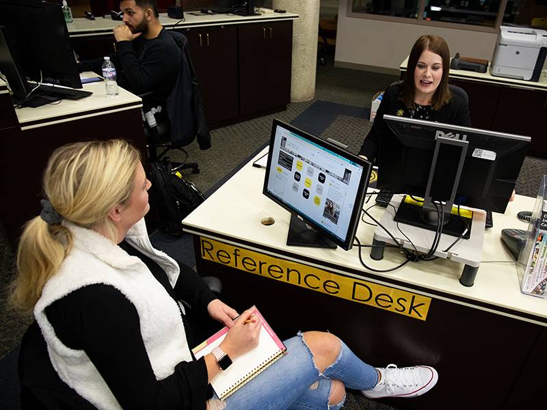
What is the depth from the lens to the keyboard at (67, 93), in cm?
247.1
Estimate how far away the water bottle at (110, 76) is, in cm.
255.9
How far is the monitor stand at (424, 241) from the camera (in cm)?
138.2
